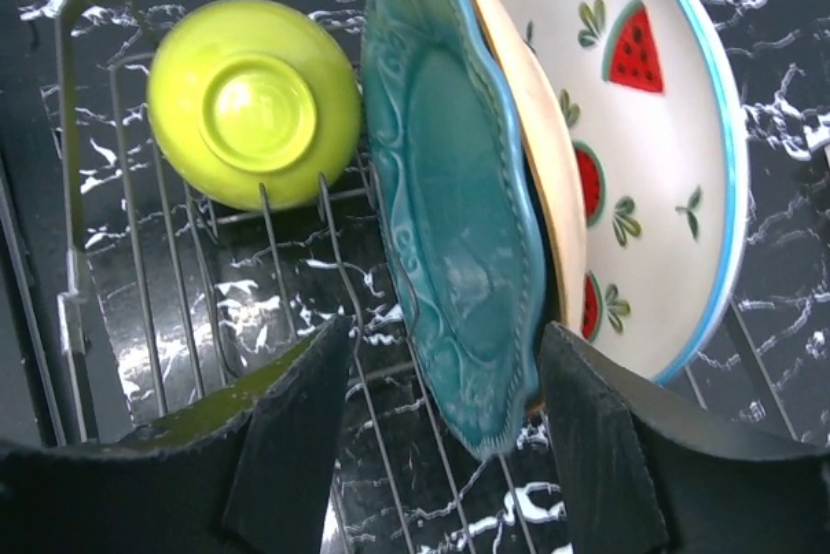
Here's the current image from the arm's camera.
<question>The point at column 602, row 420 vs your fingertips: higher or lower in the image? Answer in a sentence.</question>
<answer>In the image, the point at column 602, row 420 appears lower than the fingertips.</answer>
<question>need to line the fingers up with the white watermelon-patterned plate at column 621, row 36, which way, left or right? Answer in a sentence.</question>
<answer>Measured against the claw, the white watermelon-patterned plate at column 621, row 36 lies right.</answer>
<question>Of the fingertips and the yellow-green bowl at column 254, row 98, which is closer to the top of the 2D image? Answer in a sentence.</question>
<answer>The yellow-green bowl at column 254, row 98 is closer to the top edge than the fingertips.</answer>
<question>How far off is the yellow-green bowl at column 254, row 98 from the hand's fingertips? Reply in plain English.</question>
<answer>Straight-line range from the fingertips to the yellow-green bowl at column 254, row 98: 15.6 cm.</answer>
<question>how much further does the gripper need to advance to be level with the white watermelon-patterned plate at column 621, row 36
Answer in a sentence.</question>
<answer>Counting only the direction the gripper points, the white watermelon-patterned plate at column 621, row 36 is ahead of the jaw tips by 11.6 cm.</answer>
